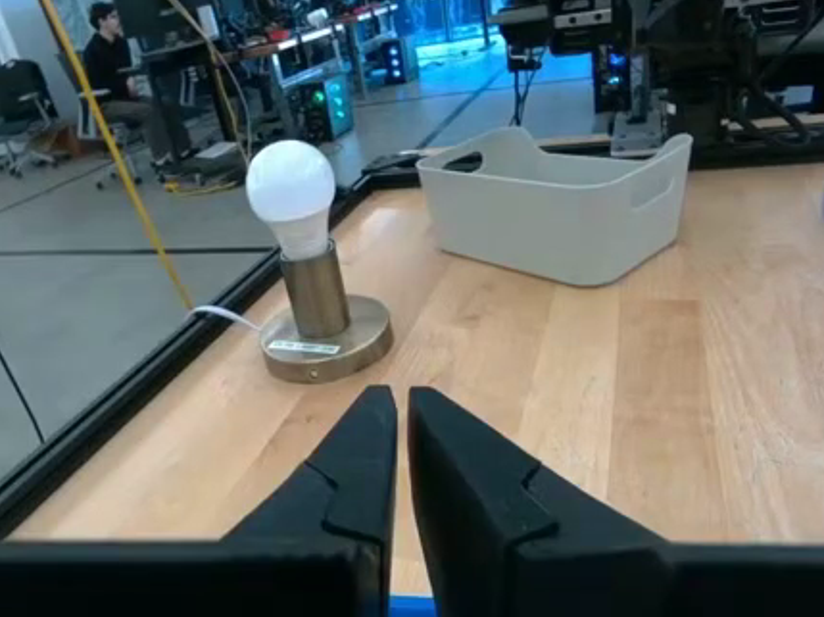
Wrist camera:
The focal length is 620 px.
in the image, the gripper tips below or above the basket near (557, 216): Below
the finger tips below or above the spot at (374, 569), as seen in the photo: Above
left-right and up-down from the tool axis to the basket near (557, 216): Right by 150 millimeters, down by 44 millimeters
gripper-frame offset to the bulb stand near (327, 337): Left by 20 millimeters, down by 123 millimeters, forward by 314 millimeters
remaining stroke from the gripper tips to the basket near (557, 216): 357 millimeters
